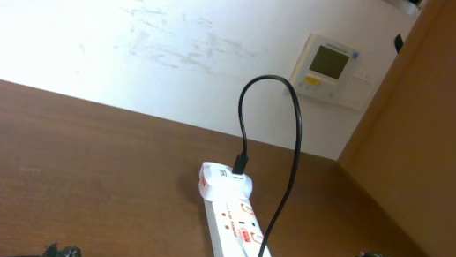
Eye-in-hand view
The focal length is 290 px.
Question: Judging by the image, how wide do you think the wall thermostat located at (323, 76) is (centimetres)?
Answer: Just about 12.7 cm.

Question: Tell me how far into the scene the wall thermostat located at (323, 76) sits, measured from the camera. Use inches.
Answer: Somewhere near 25.5 in.

